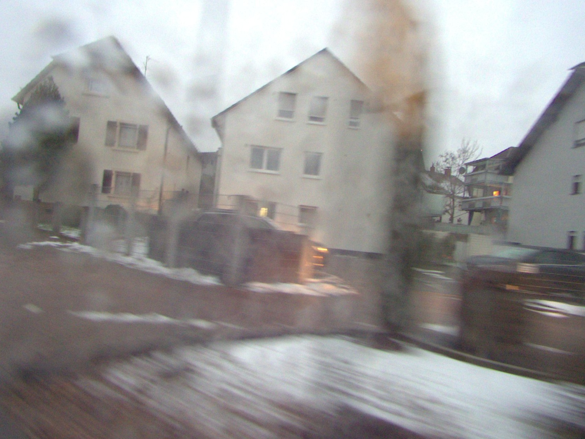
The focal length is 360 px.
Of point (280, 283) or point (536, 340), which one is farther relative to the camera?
point (280, 283)

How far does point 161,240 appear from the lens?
8.72m

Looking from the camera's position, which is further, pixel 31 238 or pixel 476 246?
pixel 476 246

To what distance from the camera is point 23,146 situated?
16.3 metres

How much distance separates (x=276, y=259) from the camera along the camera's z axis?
806 cm

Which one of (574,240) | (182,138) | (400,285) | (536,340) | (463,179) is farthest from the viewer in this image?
(463,179)

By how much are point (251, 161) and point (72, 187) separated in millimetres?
9341

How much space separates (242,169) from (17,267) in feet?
44.7

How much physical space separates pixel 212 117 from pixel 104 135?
765 inches

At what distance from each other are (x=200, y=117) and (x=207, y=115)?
0.07m

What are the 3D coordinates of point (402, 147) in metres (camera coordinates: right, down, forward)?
(1.37, -0.86, 4.62)

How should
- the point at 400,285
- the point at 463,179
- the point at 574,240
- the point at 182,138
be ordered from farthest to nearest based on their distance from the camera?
the point at 463,179 > the point at 182,138 > the point at 574,240 > the point at 400,285

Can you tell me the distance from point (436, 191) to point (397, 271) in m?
1.06

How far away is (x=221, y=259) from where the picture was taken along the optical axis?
7482 millimetres

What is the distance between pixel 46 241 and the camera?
10.6 m

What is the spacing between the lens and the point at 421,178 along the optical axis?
4513 mm

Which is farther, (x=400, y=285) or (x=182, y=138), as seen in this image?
(x=182, y=138)

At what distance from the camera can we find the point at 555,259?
12.0 metres

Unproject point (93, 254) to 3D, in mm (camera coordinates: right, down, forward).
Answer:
(-5377, 902, 9441)

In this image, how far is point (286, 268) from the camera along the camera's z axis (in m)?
8.34

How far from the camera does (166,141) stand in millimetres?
20140

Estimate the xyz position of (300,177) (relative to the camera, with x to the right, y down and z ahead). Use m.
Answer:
(0.42, -2.21, 19.97)

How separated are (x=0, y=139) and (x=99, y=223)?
10.7 m
